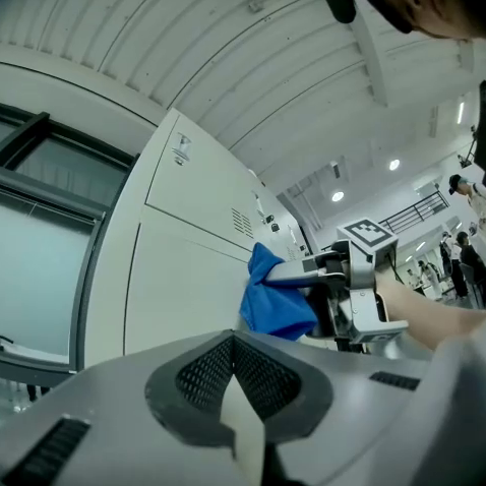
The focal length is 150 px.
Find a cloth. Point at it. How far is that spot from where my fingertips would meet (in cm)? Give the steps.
Where the fingertips would meet: pixel (242, 323), depth ≈ 11.0 cm
Cloth: pixel (274, 294), depth ≈ 19.4 cm
Forward = object depth − fingertip depth = 19.4 − 11.0 = 8.4 cm
Right of the fingertips ≈ 4.8 cm
Down from the fingertips ≈ 0.1 cm
Total distance = √(forward² + right² + down²) = √(8.4² + 4.8² + 0.1²) = 9.7 cm
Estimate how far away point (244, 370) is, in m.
0.087
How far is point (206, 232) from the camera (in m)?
0.238
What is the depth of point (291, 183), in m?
1.638
